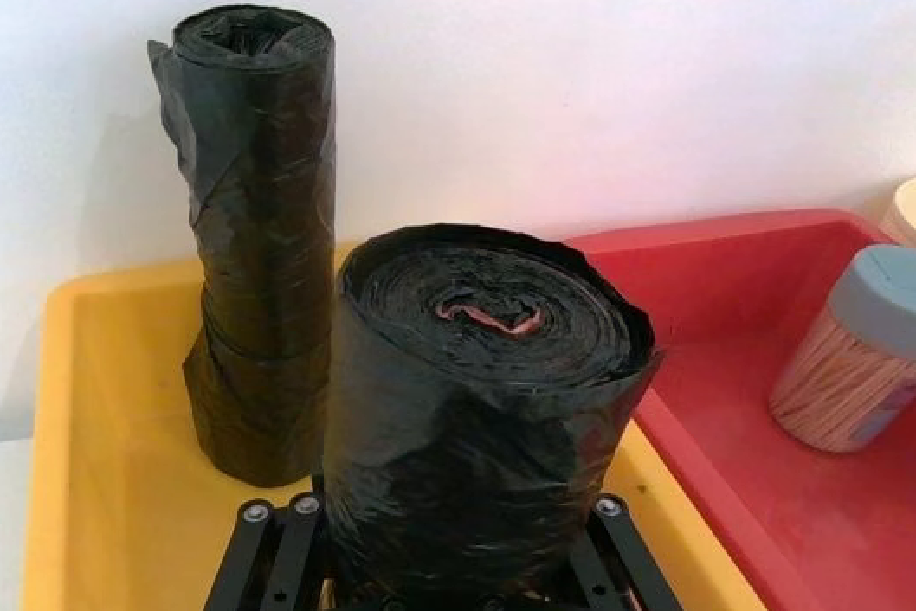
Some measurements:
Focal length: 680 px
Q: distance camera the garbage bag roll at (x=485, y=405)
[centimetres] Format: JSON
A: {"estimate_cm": 9.4}
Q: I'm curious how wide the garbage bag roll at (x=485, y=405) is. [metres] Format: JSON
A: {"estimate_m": 0.049}
